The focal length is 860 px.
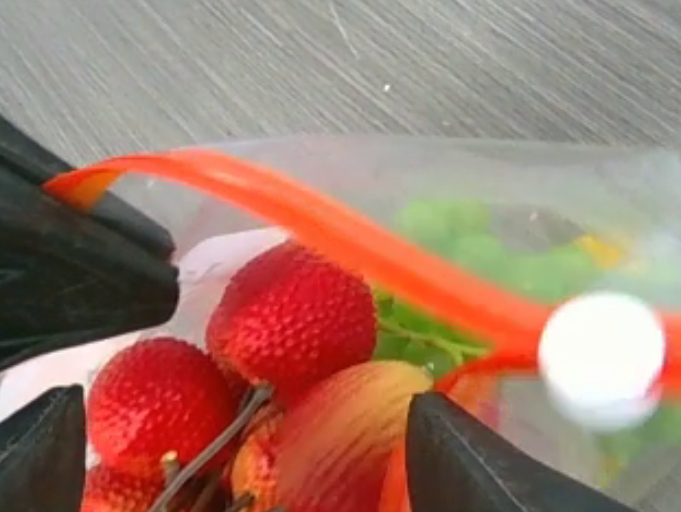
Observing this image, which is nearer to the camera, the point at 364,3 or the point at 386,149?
the point at 386,149

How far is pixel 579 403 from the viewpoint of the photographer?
0.394 ft

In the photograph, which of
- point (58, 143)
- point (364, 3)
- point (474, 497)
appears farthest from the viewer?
point (58, 143)

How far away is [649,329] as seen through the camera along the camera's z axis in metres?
0.121

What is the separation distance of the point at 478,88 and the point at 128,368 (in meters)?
0.256

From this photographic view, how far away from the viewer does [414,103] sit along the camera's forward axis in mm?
407

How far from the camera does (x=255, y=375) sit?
0.182 m

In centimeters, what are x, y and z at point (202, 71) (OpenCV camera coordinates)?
(-7.5, -9.9, 46.5)

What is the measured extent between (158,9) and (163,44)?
0.023 metres

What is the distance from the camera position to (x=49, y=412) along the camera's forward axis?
0.412 ft

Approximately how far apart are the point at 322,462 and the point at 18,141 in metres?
0.084

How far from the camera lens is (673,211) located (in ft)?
1.142

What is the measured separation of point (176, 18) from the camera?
48.1cm

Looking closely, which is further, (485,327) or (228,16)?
(228,16)

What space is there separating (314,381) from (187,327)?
37 millimetres

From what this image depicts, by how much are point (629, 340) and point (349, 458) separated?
2.69 inches

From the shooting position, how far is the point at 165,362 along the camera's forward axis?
0.187m

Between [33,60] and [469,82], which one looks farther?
[33,60]

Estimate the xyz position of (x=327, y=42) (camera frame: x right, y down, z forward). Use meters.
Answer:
(-0.007, -0.106, 0.436)

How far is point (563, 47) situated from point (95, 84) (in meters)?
0.263

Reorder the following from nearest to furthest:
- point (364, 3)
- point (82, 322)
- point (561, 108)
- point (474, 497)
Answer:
point (474, 497), point (82, 322), point (561, 108), point (364, 3)

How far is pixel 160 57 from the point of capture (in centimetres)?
47.9

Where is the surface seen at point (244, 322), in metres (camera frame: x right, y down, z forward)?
(-0.020, 0.014, 0.180)
